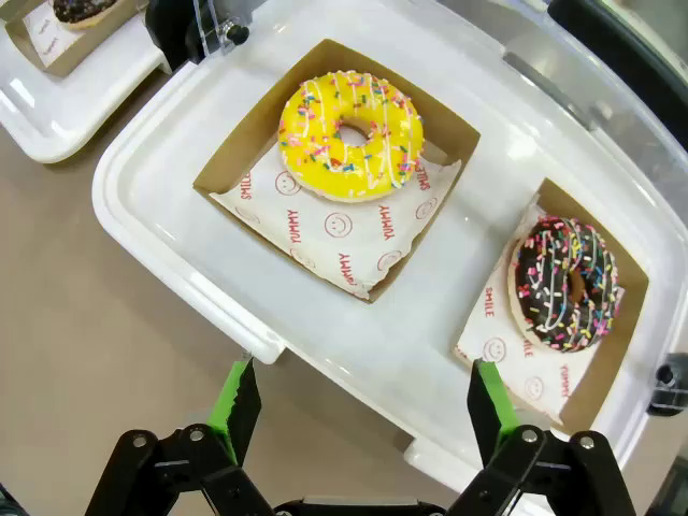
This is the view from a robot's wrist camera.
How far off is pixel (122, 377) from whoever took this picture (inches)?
9.0 in.

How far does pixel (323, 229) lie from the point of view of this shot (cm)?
24.7 cm.

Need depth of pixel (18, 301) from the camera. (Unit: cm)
22.6 cm.

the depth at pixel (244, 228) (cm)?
23.6 cm.

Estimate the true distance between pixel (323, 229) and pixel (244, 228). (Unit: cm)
5.0 cm.

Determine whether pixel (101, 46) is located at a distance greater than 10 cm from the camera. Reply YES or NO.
YES.

